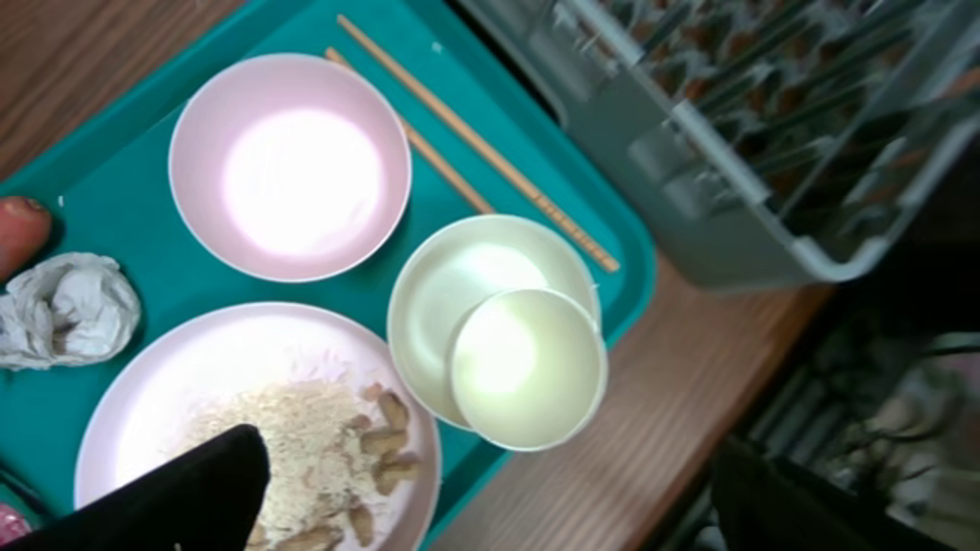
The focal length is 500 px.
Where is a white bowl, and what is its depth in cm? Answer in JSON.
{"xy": [529, 349], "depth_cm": 31.2}
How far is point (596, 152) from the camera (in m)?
0.31
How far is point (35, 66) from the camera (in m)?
0.28
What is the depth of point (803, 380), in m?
0.34
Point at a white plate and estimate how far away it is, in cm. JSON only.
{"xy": [256, 345], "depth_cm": 28.4}
